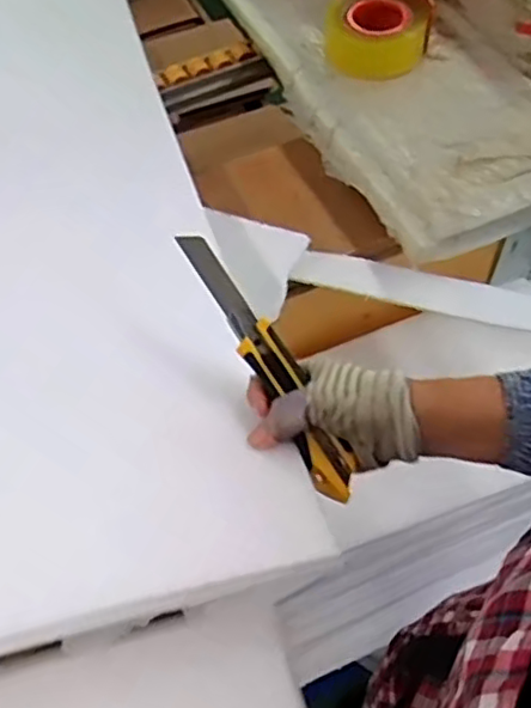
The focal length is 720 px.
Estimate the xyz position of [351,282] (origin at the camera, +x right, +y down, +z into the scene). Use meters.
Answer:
(0.089, -0.073, 0.745)

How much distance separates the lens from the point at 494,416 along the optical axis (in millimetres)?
458

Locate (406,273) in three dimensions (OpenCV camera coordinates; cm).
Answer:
(14.5, -8.3, 74.4)

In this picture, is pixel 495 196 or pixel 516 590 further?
pixel 495 196

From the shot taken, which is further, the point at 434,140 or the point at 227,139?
the point at 227,139

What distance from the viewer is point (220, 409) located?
521 mm

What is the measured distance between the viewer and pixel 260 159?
33.13 inches

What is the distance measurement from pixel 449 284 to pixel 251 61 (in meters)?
0.397

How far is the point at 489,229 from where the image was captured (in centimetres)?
73.3

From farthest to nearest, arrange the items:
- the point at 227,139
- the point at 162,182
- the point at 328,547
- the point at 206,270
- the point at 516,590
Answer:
the point at 227,139 > the point at 162,182 > the point at 206,270 > the point at 328,547 > the point at 516,590

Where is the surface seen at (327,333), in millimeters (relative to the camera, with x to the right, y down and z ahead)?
(79, -27, 917)

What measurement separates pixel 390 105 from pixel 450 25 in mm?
189

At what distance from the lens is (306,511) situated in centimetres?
46.1

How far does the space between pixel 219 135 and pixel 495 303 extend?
38.00 inches

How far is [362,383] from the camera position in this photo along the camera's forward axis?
1.549 ft

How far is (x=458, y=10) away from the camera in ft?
2.906

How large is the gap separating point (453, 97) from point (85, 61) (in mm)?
531

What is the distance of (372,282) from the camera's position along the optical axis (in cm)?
74.4

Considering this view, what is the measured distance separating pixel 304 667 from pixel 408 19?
0.824 metres

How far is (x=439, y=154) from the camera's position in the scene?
2.540ft

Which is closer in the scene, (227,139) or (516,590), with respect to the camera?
(516,590)

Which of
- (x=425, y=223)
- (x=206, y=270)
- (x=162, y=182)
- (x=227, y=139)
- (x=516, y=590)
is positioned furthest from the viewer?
(x=227, y=139)

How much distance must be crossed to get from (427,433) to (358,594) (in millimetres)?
503
